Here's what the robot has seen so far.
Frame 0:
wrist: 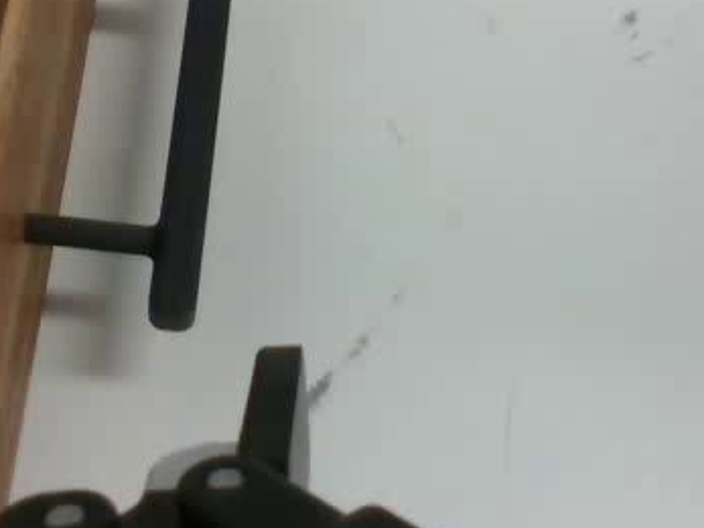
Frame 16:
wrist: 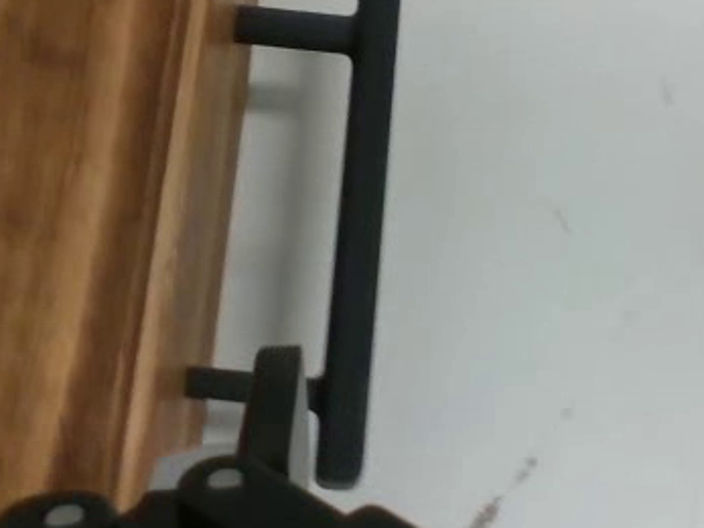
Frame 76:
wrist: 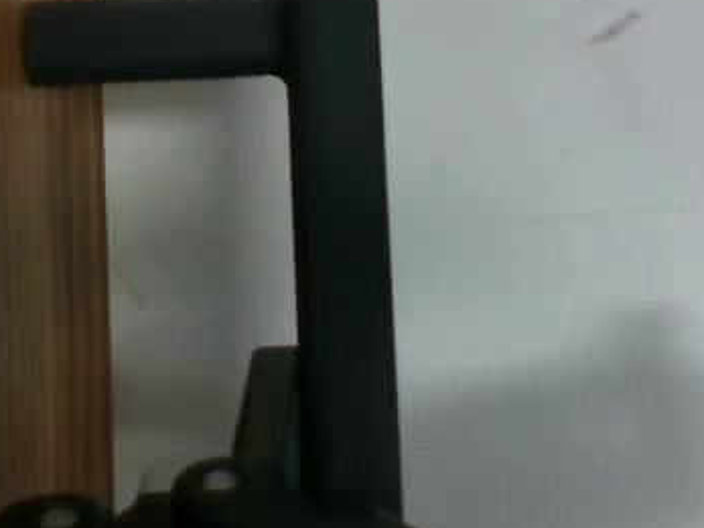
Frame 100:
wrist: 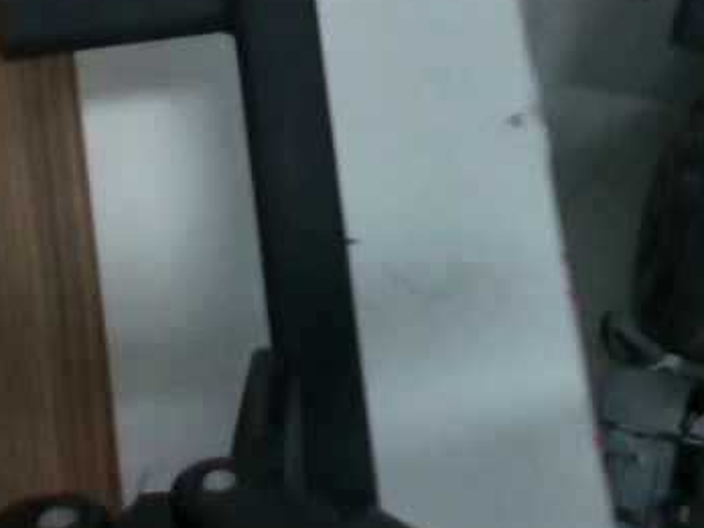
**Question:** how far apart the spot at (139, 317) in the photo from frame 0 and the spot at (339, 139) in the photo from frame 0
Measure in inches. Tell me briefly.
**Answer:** Roughly 4.2 inches.

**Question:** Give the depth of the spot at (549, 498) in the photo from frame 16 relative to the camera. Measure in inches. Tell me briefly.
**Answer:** Close to 16.5 inches.

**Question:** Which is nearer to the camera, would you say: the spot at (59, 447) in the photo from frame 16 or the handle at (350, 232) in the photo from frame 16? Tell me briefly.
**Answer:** The nearer one is the spot at (59, 447) in the photo from frame 16.

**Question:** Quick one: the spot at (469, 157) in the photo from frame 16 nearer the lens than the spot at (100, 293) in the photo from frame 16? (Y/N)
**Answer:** N

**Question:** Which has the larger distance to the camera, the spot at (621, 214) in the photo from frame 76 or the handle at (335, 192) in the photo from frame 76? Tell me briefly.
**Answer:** It's the spot at (621, 214) in the photo from frame 76.

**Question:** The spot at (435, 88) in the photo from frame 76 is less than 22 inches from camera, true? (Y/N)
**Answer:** Y

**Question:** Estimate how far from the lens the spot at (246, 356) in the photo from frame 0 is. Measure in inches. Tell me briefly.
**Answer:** Roughly 17.2 inches from the viewpoint.

